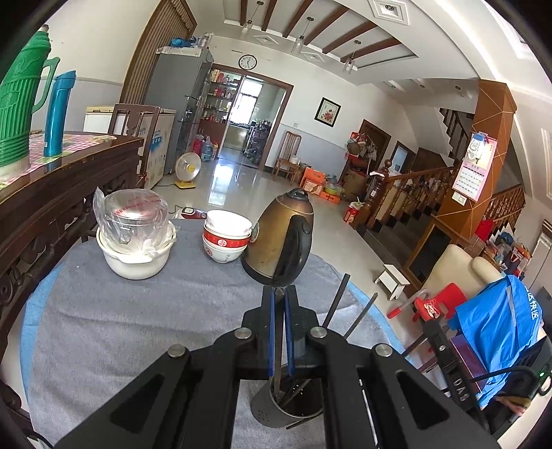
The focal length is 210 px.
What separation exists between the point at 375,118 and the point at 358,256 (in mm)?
3819

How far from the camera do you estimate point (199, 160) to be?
2263 millimetres

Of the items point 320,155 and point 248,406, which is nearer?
point 248,406

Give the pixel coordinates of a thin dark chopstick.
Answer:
(278, 345)

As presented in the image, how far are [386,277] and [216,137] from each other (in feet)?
12.685

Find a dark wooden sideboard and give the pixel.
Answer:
(69, 186)

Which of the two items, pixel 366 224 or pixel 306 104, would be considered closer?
pixel 366 224

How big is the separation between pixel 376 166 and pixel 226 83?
13.330ft

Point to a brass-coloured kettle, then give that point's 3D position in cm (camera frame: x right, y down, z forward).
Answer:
(281, 238), at (1.4, 0.1, 46.0)

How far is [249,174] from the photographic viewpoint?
380.7cm

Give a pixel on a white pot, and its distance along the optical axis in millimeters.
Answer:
[135,259], 313 millimeters

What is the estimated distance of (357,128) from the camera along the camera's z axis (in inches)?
166.53

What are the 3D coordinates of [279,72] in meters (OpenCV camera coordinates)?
(0.086, -3.353, 3.369)

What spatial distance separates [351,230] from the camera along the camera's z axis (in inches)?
120.08

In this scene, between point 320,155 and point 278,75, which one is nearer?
point 278,75

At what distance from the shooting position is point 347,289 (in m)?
0.602

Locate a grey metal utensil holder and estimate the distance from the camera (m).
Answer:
(272, 411), 0.193 m

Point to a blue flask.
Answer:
(57, 114)

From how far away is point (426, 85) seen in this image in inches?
90.04

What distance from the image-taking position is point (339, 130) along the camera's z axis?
4.218 metres

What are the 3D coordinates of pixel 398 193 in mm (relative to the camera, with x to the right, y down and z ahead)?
(1918, -688, 2856)

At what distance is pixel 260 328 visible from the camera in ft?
0.283

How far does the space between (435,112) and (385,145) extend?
1706 mm
